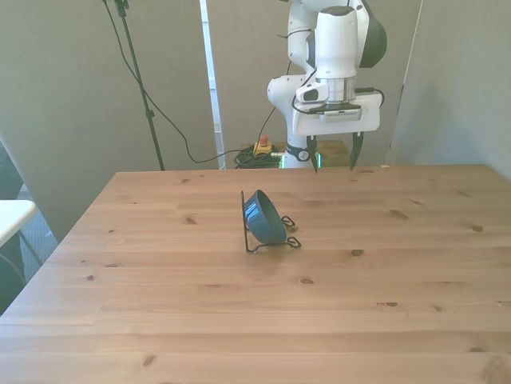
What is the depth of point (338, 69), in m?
0.634
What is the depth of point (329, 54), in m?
0.623
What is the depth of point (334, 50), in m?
0.617
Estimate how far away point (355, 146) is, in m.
0.738
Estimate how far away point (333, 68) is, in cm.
63.6
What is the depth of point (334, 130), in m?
0.716
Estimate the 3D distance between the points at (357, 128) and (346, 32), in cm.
20.3
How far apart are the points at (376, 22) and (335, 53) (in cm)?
16.0
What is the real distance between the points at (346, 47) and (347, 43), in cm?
0.7
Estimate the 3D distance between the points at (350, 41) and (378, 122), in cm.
18.9
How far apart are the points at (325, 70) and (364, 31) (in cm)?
14.1
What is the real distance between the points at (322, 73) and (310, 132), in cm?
13.0
